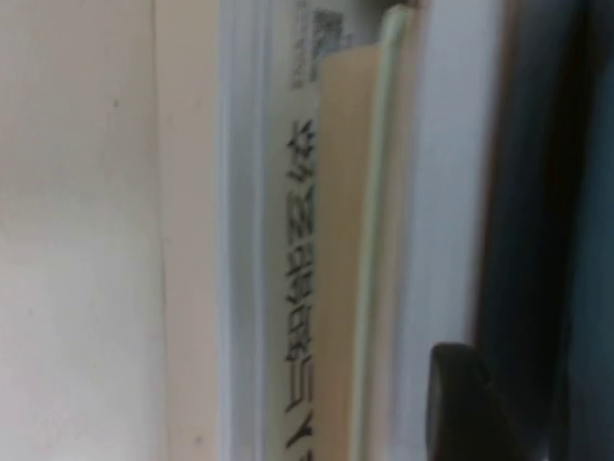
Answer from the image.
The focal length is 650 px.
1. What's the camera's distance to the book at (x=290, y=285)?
~21.4 cm
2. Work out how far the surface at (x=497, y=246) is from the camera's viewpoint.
~12.4 cm
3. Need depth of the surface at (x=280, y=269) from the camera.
~20.8 cm
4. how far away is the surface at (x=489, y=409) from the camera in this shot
~8.6 cm
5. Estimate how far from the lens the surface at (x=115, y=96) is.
~19.8 cm
